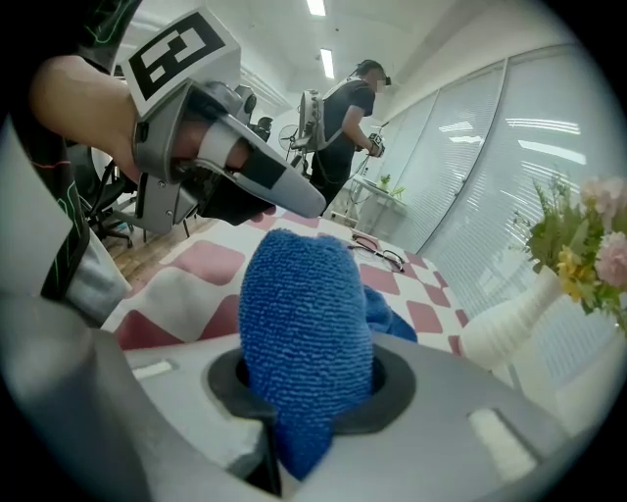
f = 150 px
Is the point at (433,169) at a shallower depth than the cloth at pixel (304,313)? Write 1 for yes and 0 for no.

0

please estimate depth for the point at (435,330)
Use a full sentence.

Seen from the camera, the point at (435,330) lies at a depth of 19.3cm.

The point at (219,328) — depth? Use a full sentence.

From where the picture was taken, the point at (219,328) is about 11.5cm away.

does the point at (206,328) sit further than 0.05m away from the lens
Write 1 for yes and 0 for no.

1

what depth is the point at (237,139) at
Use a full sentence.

The point at (237,139) has a depth from the camera of 7.3cm.

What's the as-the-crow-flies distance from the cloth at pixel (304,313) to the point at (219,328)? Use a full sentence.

distance from the cloth at pixel (304,313) to the point at (219,328) is roughly 11.4cm

